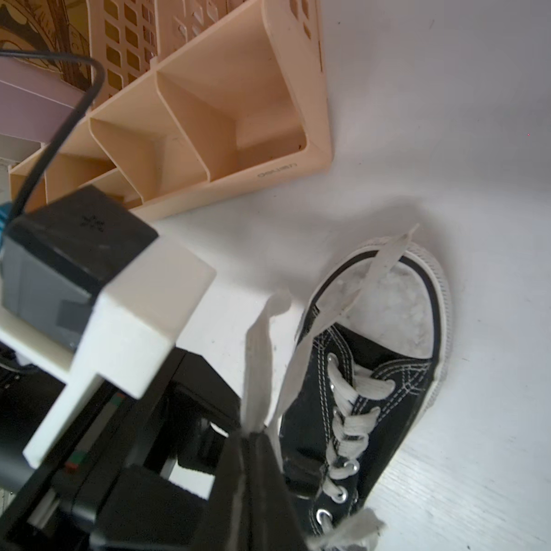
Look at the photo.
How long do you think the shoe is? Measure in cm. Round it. 16 centimetres
